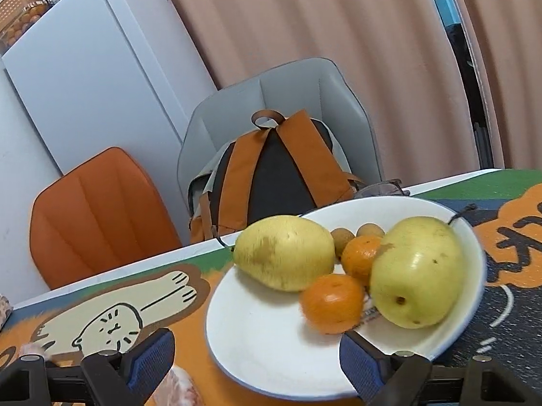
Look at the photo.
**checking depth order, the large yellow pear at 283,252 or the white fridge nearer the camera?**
the large yellow pear

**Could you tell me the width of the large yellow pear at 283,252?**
81mm

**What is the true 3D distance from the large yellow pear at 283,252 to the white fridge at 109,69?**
976mm

